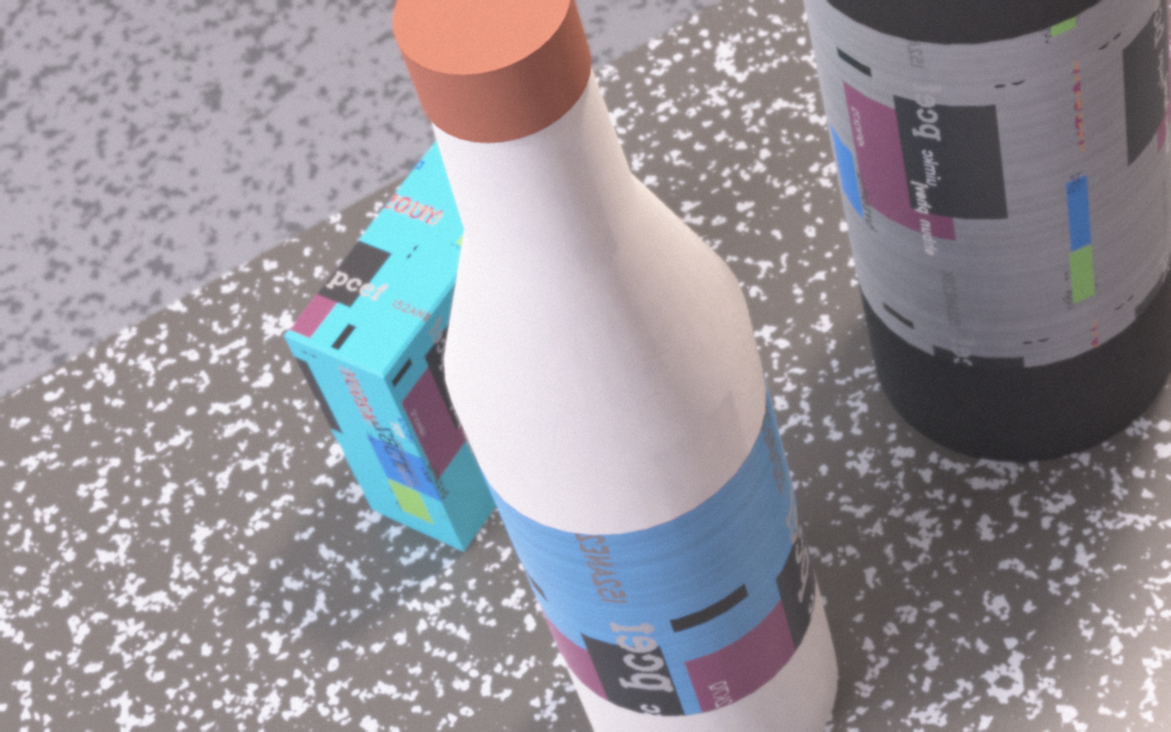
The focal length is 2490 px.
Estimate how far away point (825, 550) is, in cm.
60.5
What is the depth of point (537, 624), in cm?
61.0
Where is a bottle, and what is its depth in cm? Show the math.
Location: (614, 393)
Endpoints: (454, 405), (752, 329)
Apparent span = sqrt((752 - 454)^2 + (405 - 329)^2) = 308 px
Real span: about 5.9 cm
Depth = focal length * real span / apparent span = 2490 * 5.9 / 308 = 47.7 cm
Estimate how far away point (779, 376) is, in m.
0.638
